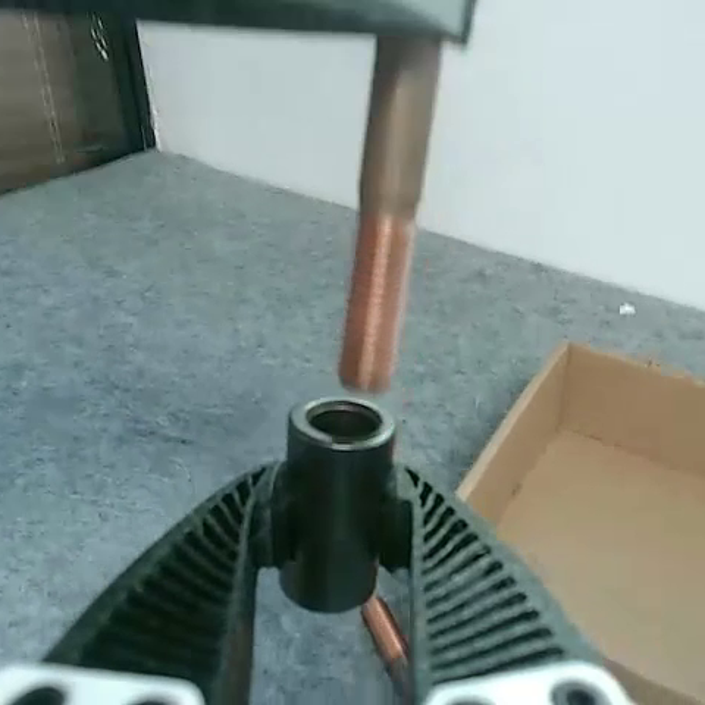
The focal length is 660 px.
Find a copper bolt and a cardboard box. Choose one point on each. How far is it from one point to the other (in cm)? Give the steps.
Copper bolt: pixel (406, 77), depth ≈ 9.3 cm
Cardboard box: pixel (660, 495), depth ≈ 30.0 cm
Offset in the image plane ≈ 16.2 cm
Depth offset = 30.0 − 9.3 = 20.7 cm
Straight-line distance = √(offset in the image plane² + depth offset²) = √(16.2² + 20.7²) = 26.3 cm
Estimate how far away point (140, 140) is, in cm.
75.1
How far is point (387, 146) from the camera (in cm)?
9.6
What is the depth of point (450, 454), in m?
0.326
